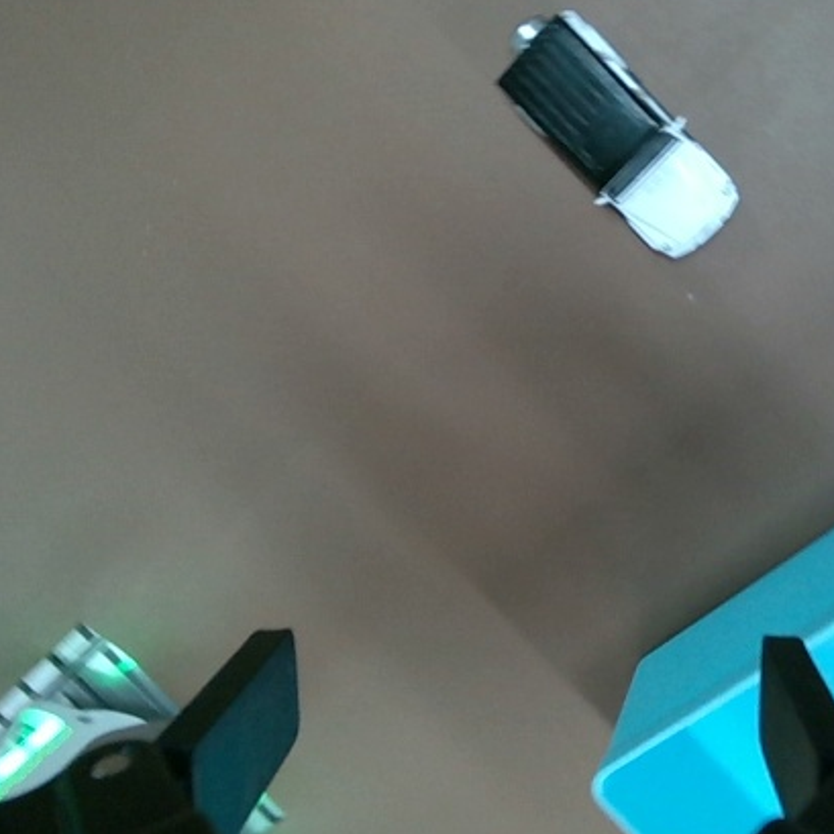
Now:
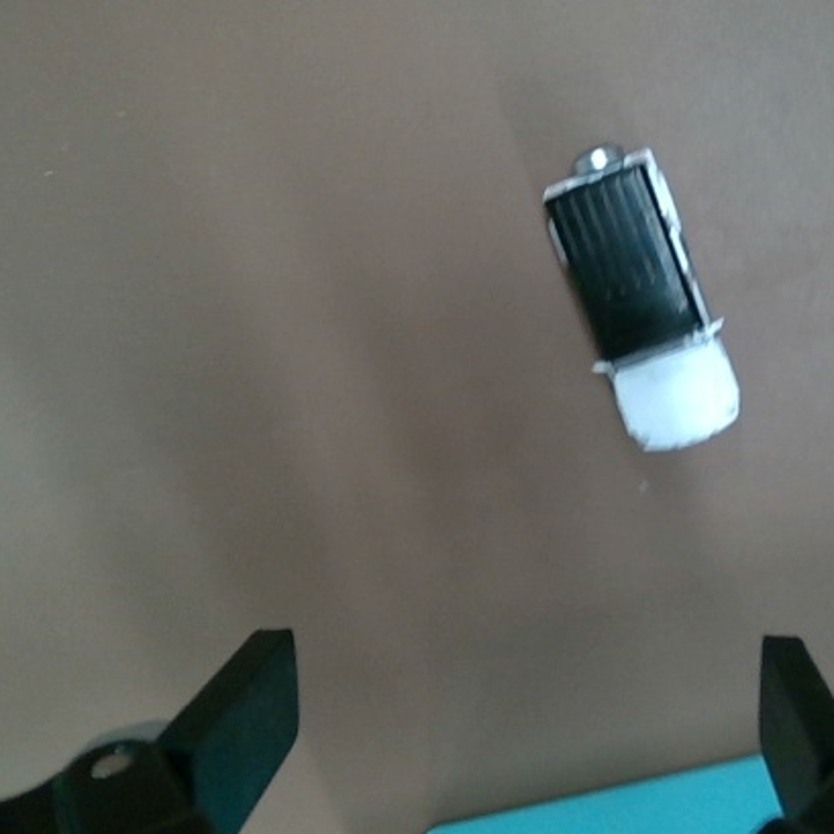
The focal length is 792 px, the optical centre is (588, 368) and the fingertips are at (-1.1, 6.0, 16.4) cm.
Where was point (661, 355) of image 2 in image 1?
[646, 168]
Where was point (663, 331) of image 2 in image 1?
[635, 145]
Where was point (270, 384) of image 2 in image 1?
[365, 341]
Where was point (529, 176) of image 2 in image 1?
[486, 79]
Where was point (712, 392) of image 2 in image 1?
[704, 182]
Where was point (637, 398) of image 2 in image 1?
[644, 214]
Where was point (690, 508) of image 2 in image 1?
[738, 297]
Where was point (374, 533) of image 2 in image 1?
[493, 426]
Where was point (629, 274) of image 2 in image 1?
[585, 108]
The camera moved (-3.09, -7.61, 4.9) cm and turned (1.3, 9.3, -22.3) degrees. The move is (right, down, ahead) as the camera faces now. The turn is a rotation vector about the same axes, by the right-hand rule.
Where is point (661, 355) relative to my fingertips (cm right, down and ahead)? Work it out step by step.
In image 1: (646, 168)
Lens distortion: small
Without the rotation = (646, 168) rotated by (-1.3, -9.3, 22.3) degrees = (588, 200)
Disparity in y = 200 − 355 = -155 px
Pixels from centre = 200 − 368 = -168 px
Depth = (focal length × move down − pixels from centre × move ahead) ÷ disparity = (792 × (-7.61) − (-168) × 4.9) ÷ (-155) = (-6027.12 − (-823.2)) ÷ (-155) = -5203.92 ÷ (-155) = 33.6 cm
Right of the camera = (x − centre x) × depth ÷ focal length = (661 − 588) × 33.6 ÷ 792 = 3.1 cm
Down from the camera = (y − centre y) × depth ÷ focal length = (355 − 368) × 33.6 ÷ 792 = -0.6 cm
Offset = (right, down, depth) − fingertips = (3.1, -0.6, 33.6) − (-1.1, 6.0, 16.4) = (4.2, -6.6, 17.2) cm
Would the fingertips close on that exact spot? no
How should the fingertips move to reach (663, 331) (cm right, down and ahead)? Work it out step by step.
In image 1: (635, 145)
Lens distortion: small
Without the rotation = (635, 145) rotated by (-1.3, -9.3, 22.3) degrees = (587, 174)
Disparity in y = 174 − 331 = -157 px
Pixels from centre = 174 − 368 = -194 px
Depth = (focal length × move down − pixels from centre × move ahead) ÷ disparity = (792 × (-7.61) − (-194) × 4.9) ÷ (-157) = (-6027.12 − (-950.6)) ÷ (-157) = -5076.52 ÷ (-157) = 32.3 cm
Right of the camera = (x − centre x) × depth ÷ focal length = (663 − 588) × 32.3 ÷ 792 = 3.1 cm
Down from the camera = (y − centre y) × depth ÷ focal length = (331 − 368) × 32.3 ÷ 792 = -1.5 cm
Offset = (right, down, depth) − fingertips = (3.1, -1.5, 32.3) − (-1.1, 6.0, 16.4) = (4.2, -7.5, 15.9) cm
Would the fingertips close on that exact spot? no
